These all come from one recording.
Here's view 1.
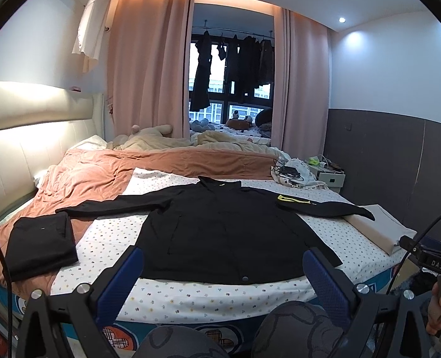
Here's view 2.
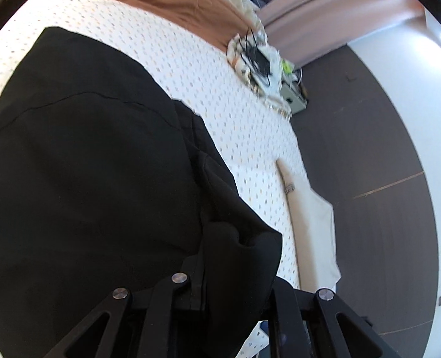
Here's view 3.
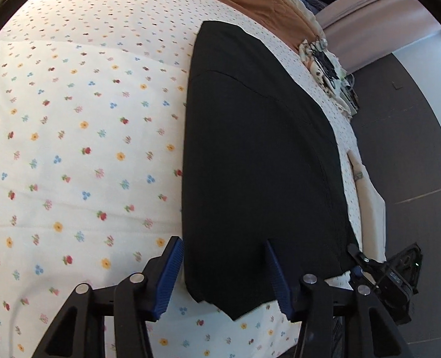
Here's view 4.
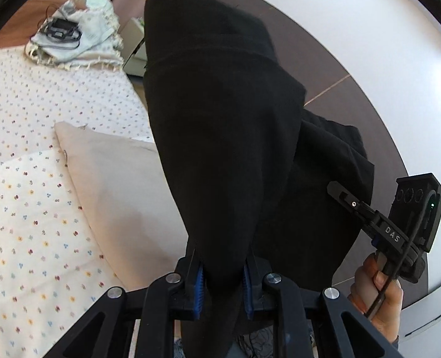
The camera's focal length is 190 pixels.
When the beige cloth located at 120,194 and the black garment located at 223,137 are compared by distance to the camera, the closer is the black garment.
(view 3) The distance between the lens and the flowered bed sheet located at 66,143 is 4.5 inches.
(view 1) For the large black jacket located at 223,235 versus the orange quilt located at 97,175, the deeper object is the orange quilt.
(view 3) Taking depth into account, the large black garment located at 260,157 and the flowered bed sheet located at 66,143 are 6.5 inches apart.
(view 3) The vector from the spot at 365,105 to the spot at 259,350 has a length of 80.6 inches.
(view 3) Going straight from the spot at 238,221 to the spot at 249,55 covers 9.4 inches.
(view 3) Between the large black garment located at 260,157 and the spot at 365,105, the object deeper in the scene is the spot at 365,105.
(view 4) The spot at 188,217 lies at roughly 3.6 inches from the camera.
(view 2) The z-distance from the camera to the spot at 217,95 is 17.4 inches.
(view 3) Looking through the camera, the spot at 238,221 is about 5.2 inches away.
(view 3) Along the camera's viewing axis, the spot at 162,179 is 6.1 inches out.
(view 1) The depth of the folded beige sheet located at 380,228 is 22.2 inches.
